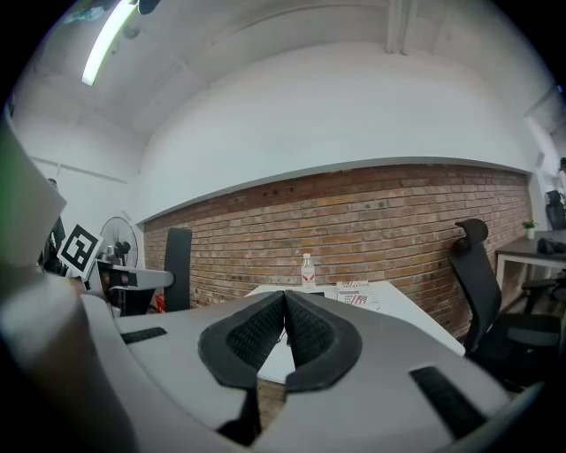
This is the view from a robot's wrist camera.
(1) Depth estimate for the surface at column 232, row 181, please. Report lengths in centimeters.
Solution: That's 84.0 cm.
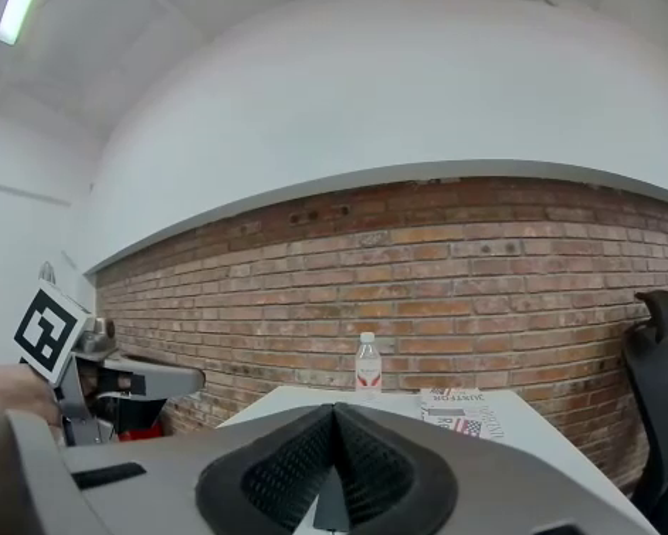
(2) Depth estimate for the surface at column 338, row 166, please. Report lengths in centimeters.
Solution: That's 62.8 cm.
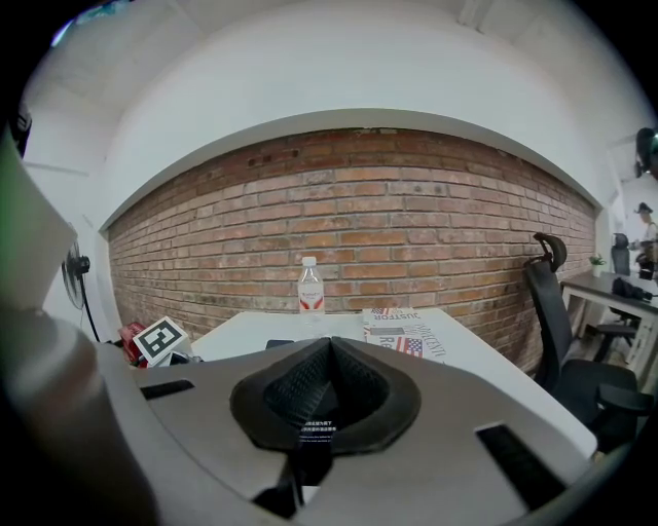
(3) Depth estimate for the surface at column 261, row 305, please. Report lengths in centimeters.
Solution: That's 59.6 cm.
